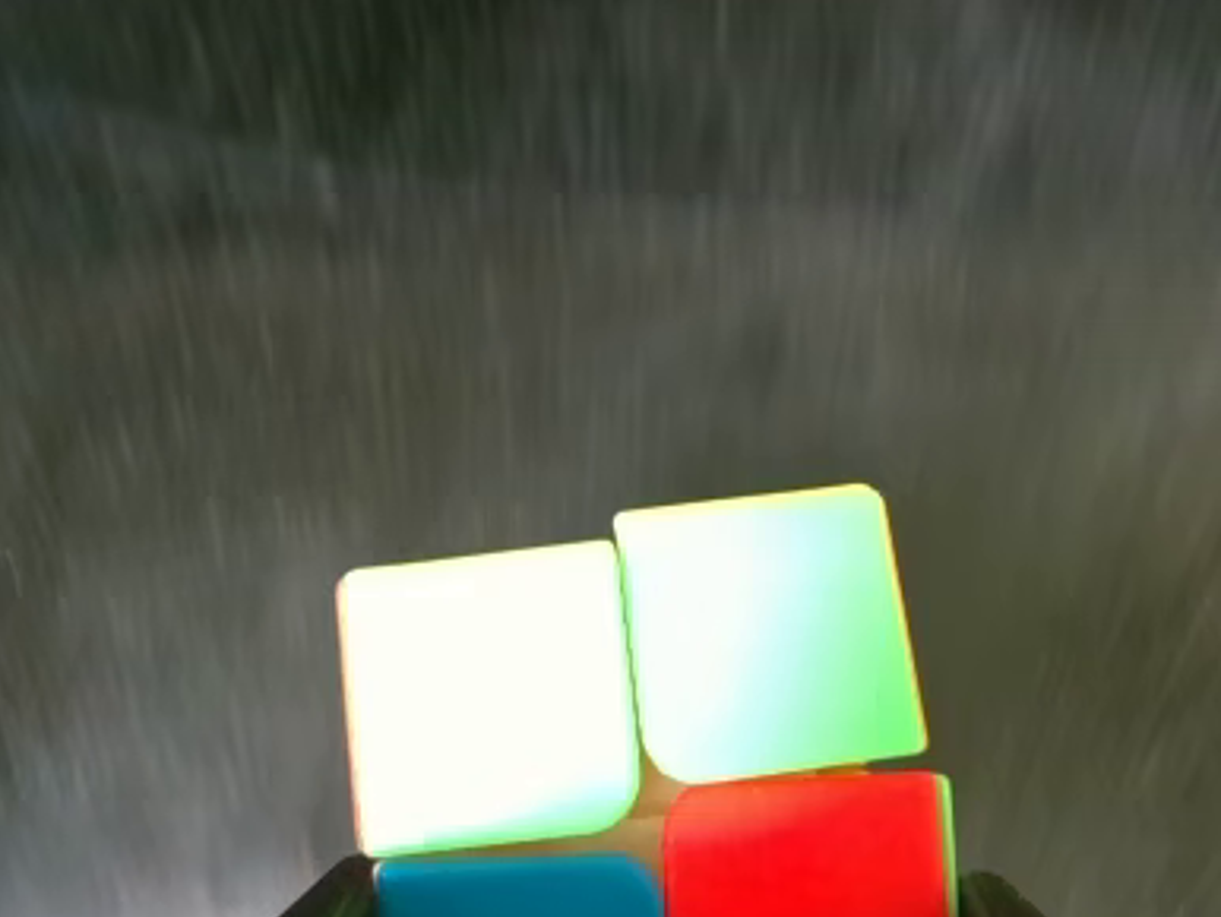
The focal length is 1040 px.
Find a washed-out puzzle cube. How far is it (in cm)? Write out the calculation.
Location: (757, 573)
Endpoints: (753, 498), (788, 768)
Apparent span = sqrt((788 - 753)**2 + (768 - 498)**2) = 272 px
True span ~ 2.4 cm
Depth = focal length * true span / apparent span = 1040 * 2.4 / 272 = 9.2 cm
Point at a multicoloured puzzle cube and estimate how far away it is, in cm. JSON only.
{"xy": [583, 668], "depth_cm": 9.0}
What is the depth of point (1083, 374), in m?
0.218
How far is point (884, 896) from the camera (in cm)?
8.4
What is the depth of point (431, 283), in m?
0.214
